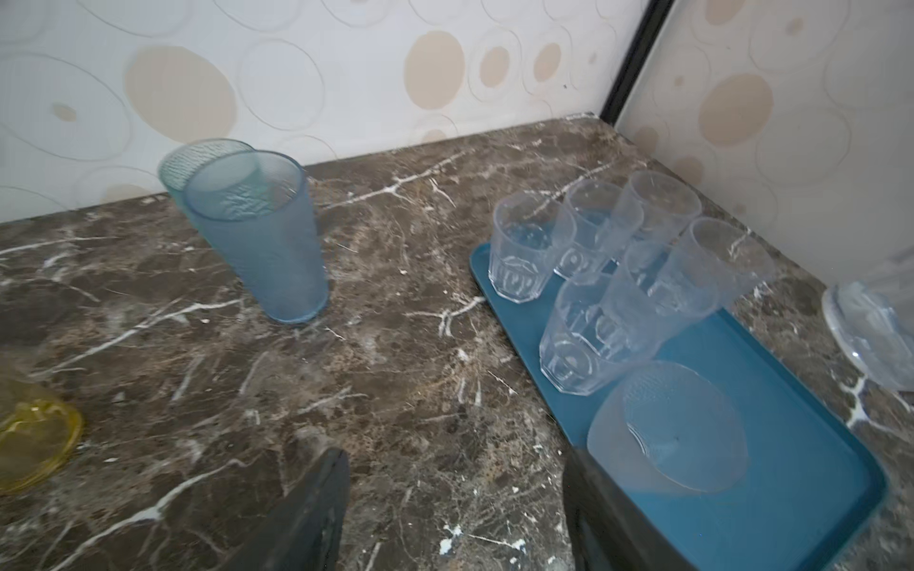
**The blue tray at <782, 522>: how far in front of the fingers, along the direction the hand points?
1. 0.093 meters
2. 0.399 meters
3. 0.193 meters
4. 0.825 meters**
1. 0.093 meters

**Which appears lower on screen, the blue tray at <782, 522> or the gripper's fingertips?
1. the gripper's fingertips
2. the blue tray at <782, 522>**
2. the blue tray at <782, 522>

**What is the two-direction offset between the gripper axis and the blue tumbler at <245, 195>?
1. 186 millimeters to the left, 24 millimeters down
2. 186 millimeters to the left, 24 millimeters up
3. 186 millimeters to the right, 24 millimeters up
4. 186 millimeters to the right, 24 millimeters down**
2. 186 millimeters to the left, 24 millimeters up

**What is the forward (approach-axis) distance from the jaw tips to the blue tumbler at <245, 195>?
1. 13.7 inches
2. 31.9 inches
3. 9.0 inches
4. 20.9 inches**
3. 9.0 inches

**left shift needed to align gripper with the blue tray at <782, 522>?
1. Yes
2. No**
2. No

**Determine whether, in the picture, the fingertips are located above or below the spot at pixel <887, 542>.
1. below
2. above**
2. above

